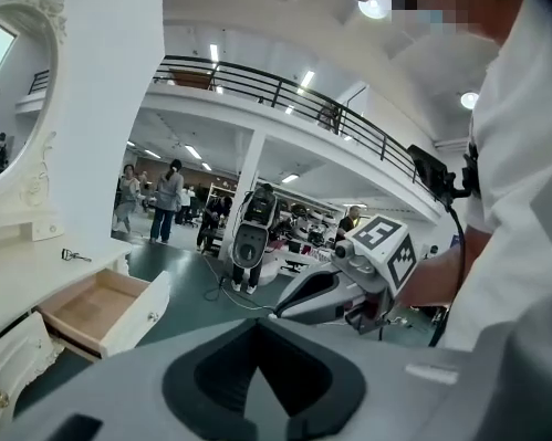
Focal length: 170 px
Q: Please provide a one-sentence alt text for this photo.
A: A wide-angle view from a gripper shows a white dressing table with an open drawer in a large hall where several people are standing.
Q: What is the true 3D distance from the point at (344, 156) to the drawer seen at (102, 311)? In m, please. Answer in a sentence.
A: The vector from the point at (344, 156) to the drawer seen at (102, 311) has a length of 4.11 m.
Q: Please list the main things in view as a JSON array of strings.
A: ["white dressing table", "mirror", "open drawer", "grippers", "black-and-white square markers", "people", "balcony railing", "ceiling lights", "white pillar", "green floor"]
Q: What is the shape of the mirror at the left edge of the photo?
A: Oval, with an ornate frame.
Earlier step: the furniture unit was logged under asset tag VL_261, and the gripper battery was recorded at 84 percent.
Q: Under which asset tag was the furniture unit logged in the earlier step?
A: VL_261
